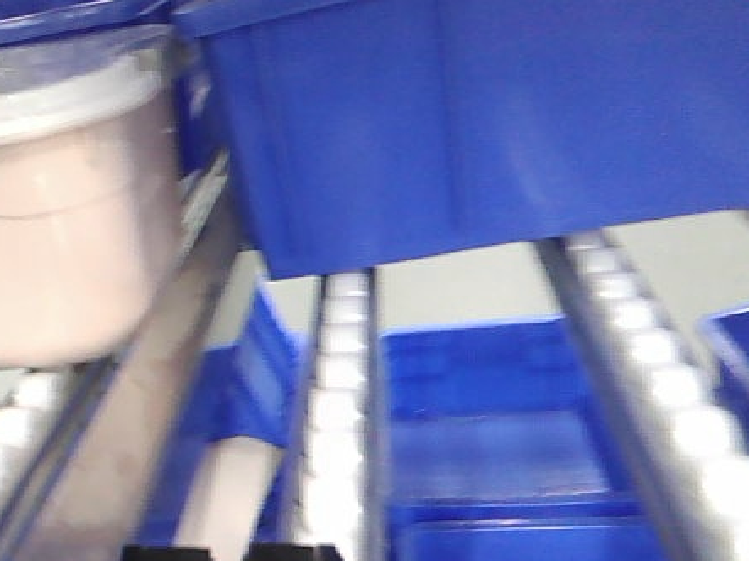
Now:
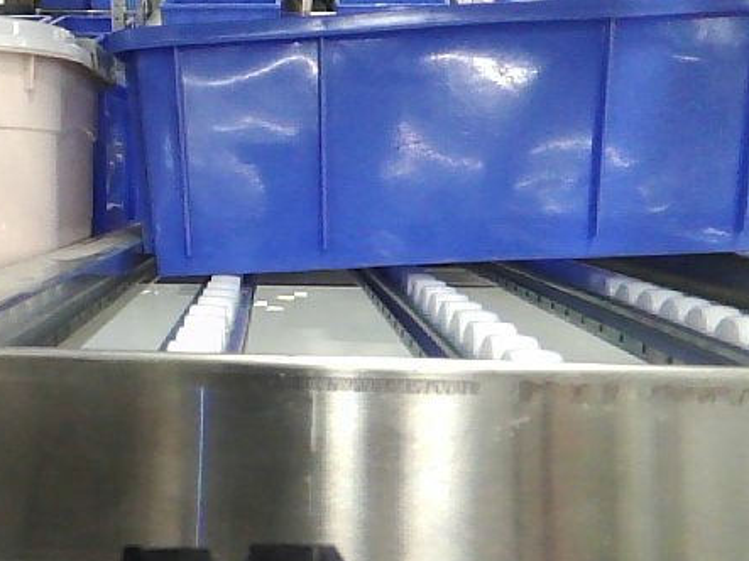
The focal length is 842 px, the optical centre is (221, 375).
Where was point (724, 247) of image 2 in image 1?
out of view
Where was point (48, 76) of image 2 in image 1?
[110, 131]
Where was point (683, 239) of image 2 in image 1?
out of view
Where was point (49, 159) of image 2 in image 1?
[130, 218]
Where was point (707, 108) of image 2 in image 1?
out of view
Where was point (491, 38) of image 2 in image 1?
out of view
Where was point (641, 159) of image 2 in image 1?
out of view
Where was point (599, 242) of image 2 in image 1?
out of view
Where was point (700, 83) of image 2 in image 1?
out of view
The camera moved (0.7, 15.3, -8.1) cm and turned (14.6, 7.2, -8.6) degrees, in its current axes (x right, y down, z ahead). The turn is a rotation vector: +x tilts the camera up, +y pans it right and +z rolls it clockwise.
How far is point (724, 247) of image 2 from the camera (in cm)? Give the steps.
Match in image 1: out of view, so can't triangulate
Depth ≈ 59.2 cm
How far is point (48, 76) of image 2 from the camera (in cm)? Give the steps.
Match in image 1: (110, 131)
Lens distortion: small
Without the rotation = (110, 131) rotated by (-14.6, -7.2, 8.6) degrees = (28, 327)
Disparity in y = 327 - 76 = 251 px
Pixels from centre = 327 - 375 = -48 px
Depth = (focal length · move down - pixels from centre · move ahead) / disparity = (842 · 15.3 - (-48) · (-8.1)) / 251 = (12882.6 - 388.8) / 251 = 12493.8 / 251 = 49.8 cm
